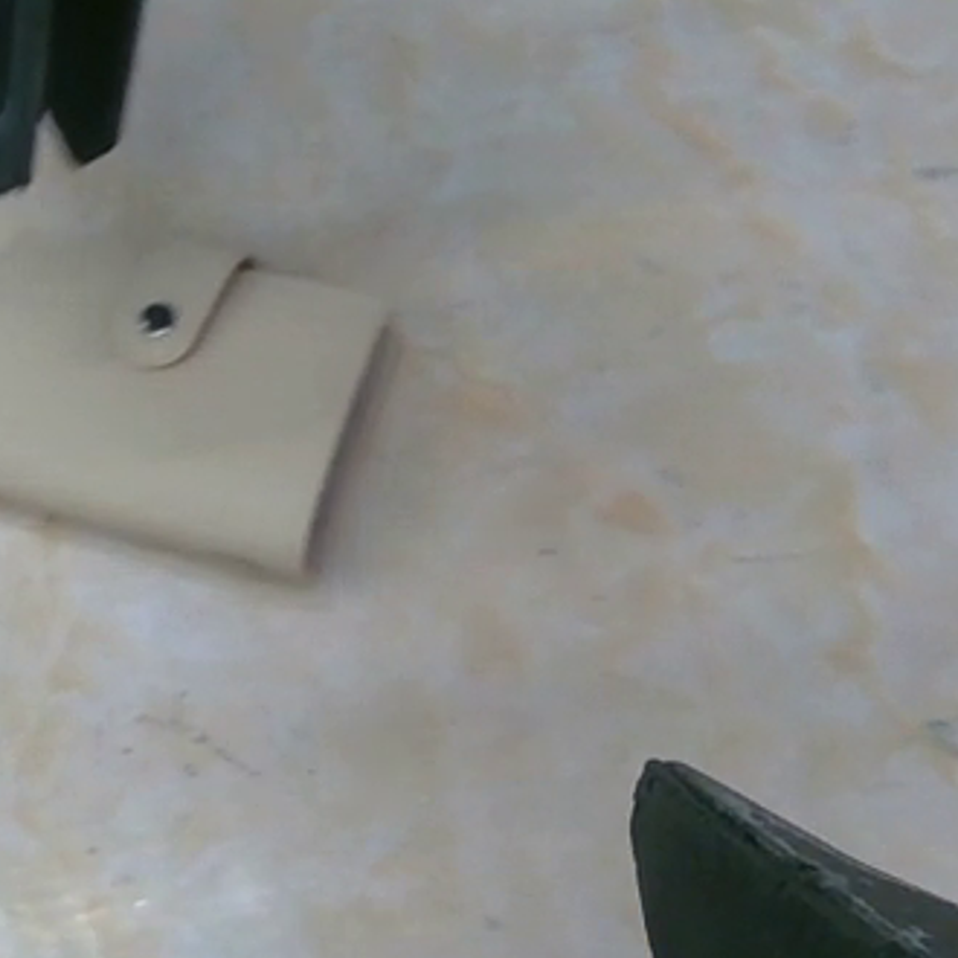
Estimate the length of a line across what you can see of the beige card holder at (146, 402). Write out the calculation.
Real span ≈ 7.9 cm
Opposite edges: (102, 527), (190, 244)
Span in the image = √((190 − 102)² + (527 − 244)²) = 296 px
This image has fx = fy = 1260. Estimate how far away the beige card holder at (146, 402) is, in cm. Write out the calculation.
Depth = focal length × real span ÷ span in the image = 1260 × 7.9 ÷ 296 = 33.6 cm
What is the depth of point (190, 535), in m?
0.304
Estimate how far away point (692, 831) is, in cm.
13.0
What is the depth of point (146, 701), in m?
0.302
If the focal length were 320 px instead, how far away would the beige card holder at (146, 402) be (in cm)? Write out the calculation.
Depth = focal length × real span ÷ span in the image = 320 × 7.9 ÷ 296 = 8.5 cm
